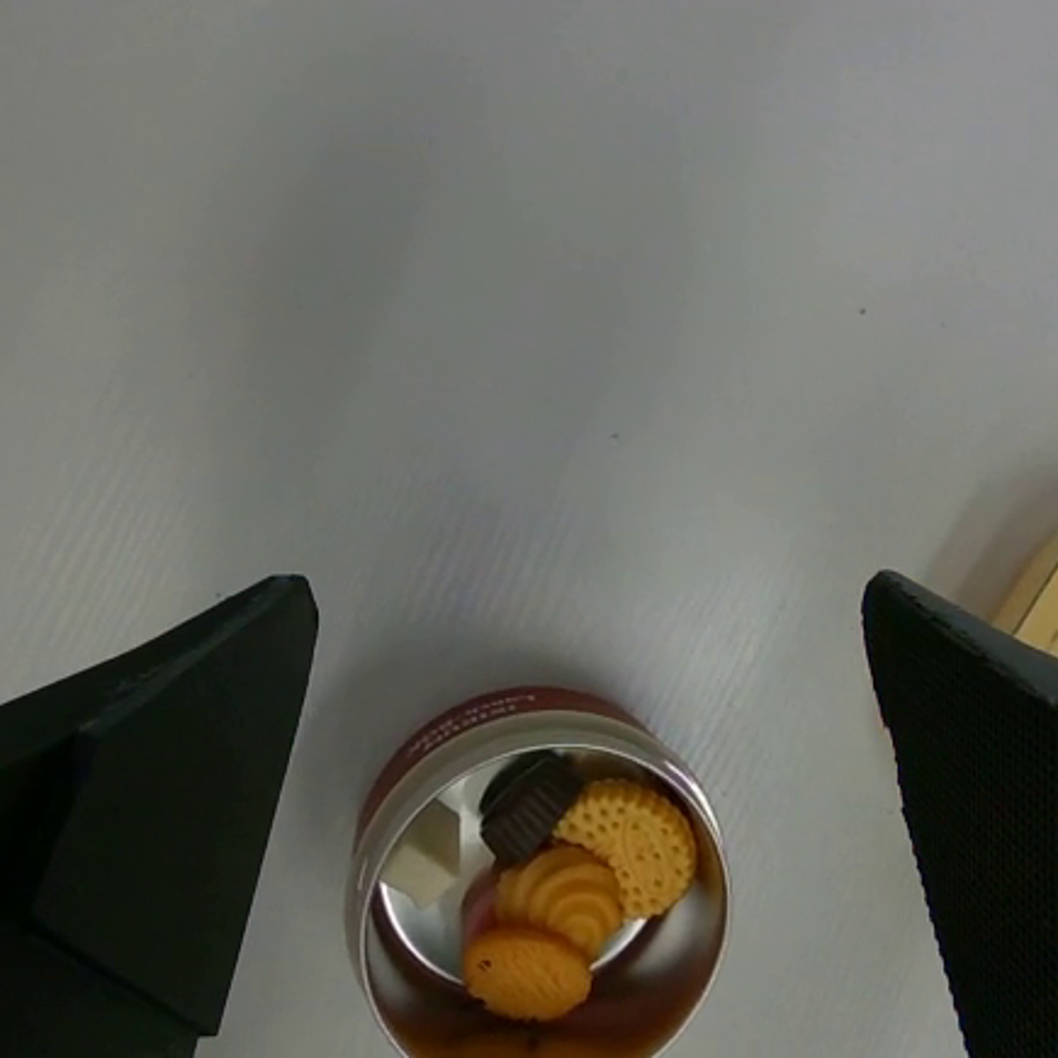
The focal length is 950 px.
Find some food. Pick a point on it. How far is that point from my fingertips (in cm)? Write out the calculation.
Where the fingertips would meet: at (580, 598), depth ≈ 14.9 cm
Food: at (526, 974), depth ≈ 28.9 cm
Forward = object depth - fingertip depth = 28.9 - 14.9 = 14.0 cm
Right of the fingertips ≈ -1.6 cm
Down from the fingertips ≈ 13.3 cm
Total distance = sqrt(forward^2 + right^2 + down^2) = sqrt(14.0^2 + (-1.6)^2 + 13.3^2) = 19.4 cm
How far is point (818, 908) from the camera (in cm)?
35.0
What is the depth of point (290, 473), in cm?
30.2
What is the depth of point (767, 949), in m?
0.347
